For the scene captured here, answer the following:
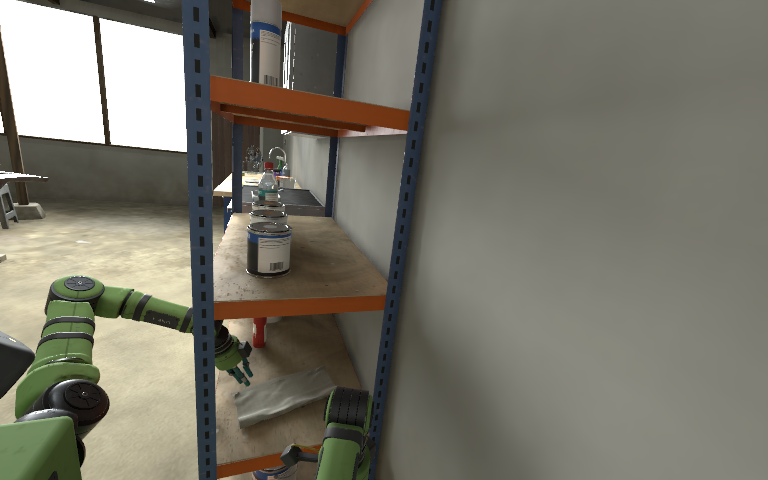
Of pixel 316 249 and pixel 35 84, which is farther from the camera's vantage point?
pixel 35 84

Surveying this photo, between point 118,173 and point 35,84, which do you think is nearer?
point 118,173

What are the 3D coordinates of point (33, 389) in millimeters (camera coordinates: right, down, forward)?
(-564, 241, 518)

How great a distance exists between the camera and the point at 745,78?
9.17 inches

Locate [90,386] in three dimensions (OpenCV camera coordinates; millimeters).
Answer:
(-506, 253, 555)

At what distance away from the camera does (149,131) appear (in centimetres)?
772.9

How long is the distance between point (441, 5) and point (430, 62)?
0.343 ft

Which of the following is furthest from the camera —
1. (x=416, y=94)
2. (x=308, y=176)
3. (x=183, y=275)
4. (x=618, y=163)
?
(x=183, y=275)

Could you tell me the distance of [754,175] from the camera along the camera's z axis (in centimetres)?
22.8

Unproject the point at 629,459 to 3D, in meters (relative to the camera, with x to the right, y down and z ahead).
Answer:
(0.229, 0.205, 0.300)

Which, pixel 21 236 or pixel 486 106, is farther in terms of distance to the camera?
pixel 21 236

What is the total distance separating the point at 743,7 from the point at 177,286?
10.692ft

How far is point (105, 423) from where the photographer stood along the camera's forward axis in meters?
1.413

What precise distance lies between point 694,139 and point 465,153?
1.059ft

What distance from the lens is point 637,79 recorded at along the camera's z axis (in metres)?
0.301

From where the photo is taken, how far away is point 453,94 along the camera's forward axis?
59.5 centimetres

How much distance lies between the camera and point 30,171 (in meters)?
4.949

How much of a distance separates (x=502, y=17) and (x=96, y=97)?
32.491ft

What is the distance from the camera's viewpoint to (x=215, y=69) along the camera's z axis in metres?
5.370

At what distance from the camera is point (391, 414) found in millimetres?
839

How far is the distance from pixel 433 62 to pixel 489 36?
0.607ft

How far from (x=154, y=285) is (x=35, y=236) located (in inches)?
79.12

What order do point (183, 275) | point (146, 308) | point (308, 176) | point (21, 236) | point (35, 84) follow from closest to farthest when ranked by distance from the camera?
point (146, 308) < point (308, 176) < point (183, 275) < point (21, 236) < point (35, 84)
